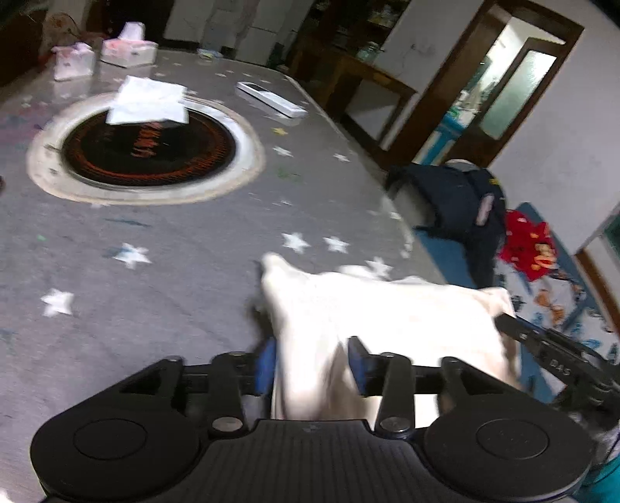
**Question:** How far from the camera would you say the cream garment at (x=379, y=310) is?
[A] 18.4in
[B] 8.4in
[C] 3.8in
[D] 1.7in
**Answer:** [B] 8.4in

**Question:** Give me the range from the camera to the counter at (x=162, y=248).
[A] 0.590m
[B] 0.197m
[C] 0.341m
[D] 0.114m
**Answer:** [B] 0.197m

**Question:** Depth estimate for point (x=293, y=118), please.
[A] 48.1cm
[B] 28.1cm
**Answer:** [A] 48.1cm

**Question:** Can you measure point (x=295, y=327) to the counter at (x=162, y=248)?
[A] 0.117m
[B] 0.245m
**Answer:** [A] 0.117m

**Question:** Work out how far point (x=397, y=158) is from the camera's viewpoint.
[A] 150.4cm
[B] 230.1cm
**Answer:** [B] 230.1cm

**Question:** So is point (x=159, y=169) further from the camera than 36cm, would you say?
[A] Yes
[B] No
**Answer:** [B] No

